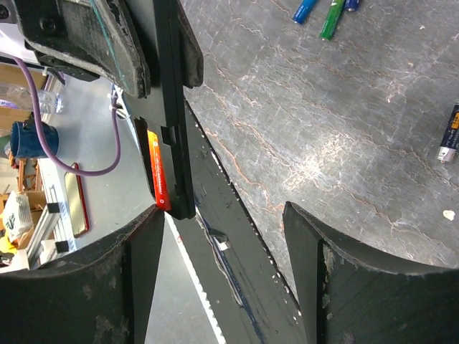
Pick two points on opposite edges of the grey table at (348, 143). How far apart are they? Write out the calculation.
True size: about 22.5 cm
Opposite edges: (211, 143), (439, 143)
Size in the image = 439 - 211 = 228 px
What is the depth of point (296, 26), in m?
0.27
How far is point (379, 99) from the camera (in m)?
0.22
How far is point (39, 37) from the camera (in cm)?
12.4
